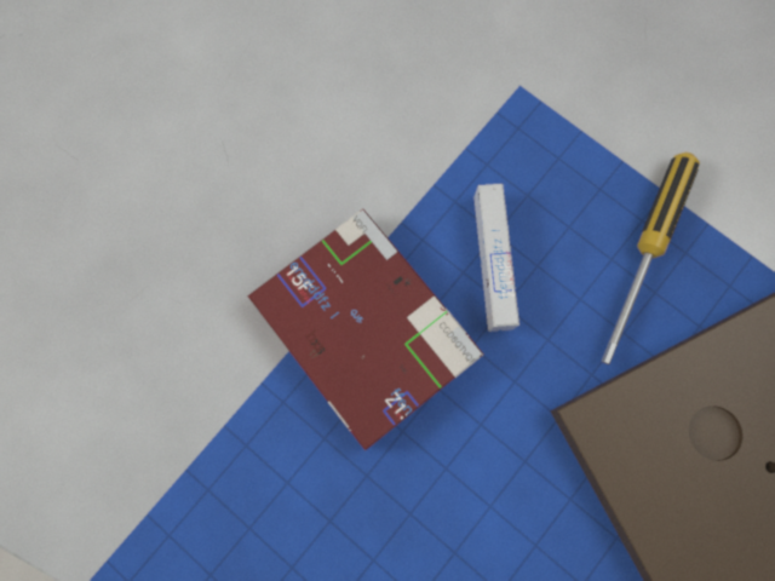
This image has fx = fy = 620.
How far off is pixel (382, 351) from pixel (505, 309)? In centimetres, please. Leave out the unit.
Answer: 6.0
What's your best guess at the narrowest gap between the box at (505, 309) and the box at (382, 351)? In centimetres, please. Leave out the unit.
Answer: 1.2
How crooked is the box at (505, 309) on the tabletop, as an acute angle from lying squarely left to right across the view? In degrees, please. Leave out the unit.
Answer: 86
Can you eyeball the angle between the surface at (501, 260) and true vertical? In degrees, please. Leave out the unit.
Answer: 90
